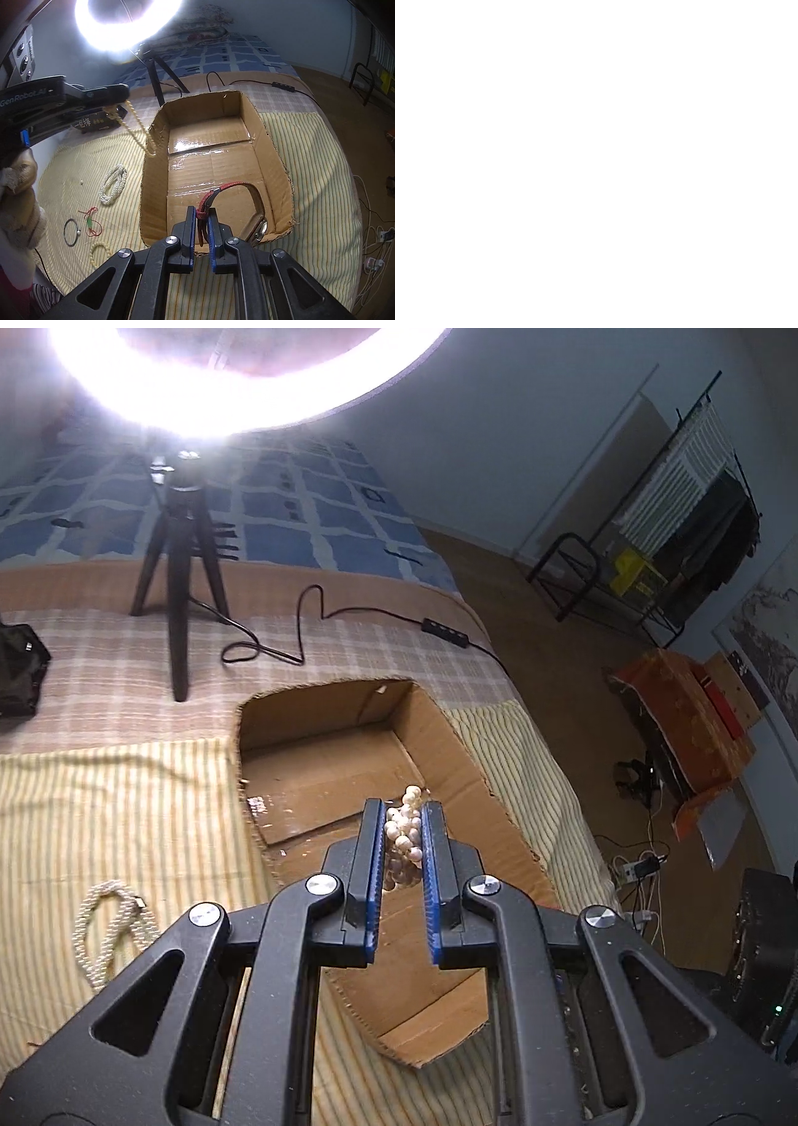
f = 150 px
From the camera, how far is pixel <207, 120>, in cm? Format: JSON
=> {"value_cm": 30.7}
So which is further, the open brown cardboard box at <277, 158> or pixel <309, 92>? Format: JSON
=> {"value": "pixel <309, 92>"}
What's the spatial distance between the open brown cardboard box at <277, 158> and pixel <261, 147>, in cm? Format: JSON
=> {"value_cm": 5.0}
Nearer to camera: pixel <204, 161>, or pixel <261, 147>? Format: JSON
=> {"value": "pixel <261, 147>"}
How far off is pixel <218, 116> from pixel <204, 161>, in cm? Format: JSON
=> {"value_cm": 11.2}
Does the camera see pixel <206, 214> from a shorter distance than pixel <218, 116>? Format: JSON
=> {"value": true}
